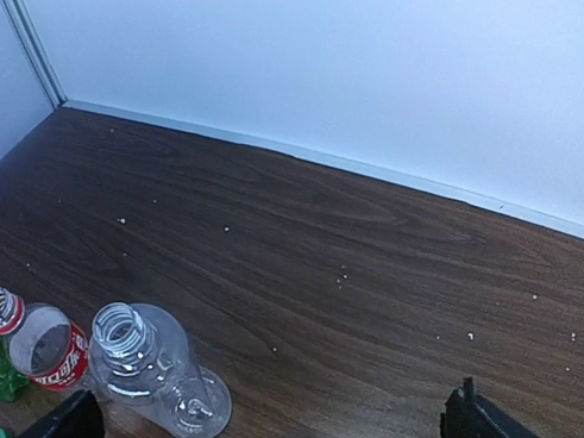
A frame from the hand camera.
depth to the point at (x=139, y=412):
216 mm
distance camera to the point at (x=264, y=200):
472 mm
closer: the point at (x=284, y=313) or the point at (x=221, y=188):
the point at (x=284, y=313)
